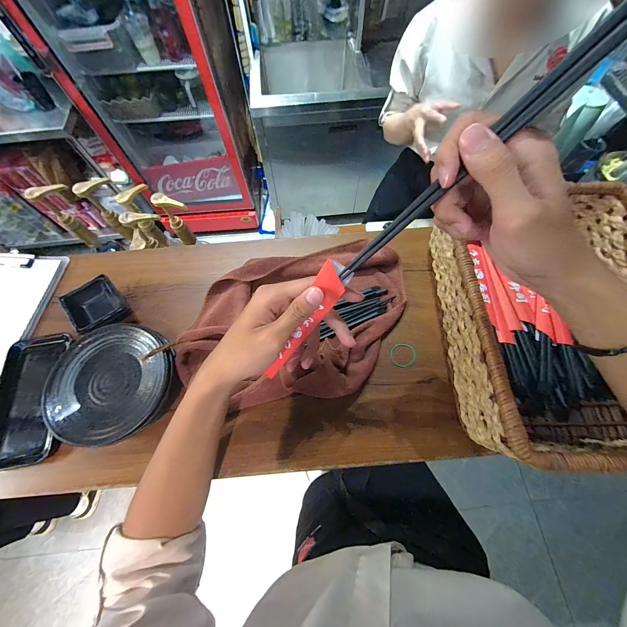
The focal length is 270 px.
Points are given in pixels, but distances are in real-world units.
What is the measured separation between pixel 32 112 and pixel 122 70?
1.392 feet

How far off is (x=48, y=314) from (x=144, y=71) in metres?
1.31

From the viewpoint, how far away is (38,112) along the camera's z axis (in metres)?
1.15

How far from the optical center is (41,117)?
3.804ft

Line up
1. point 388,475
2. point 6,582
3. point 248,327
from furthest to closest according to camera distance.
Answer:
point 6,582 > point 388,475 > point 248,327

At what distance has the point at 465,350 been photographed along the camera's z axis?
313 mm

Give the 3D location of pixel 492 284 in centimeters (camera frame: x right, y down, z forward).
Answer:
(25.0, -4.1, 37.8)

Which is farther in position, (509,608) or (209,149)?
(209,149)

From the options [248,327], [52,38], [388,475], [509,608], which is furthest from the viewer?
[52,38]

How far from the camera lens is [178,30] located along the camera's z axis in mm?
1058

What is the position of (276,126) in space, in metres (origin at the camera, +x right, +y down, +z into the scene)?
(-0.174, -0.889, 1.282)

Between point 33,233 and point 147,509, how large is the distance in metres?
2.22

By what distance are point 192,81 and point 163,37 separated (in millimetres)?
154

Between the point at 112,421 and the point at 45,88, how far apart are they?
1.56 meters

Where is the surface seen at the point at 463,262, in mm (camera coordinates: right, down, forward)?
(174, -59, 314)

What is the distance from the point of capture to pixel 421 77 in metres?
0.64

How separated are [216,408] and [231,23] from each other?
5.989ft

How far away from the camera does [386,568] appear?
27.7 centimetres

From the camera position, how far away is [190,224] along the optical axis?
1651mm

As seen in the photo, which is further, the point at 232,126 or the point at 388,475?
the point at 232,126

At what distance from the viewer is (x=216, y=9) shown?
1203 mm

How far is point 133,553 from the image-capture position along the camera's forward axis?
25.6 cm
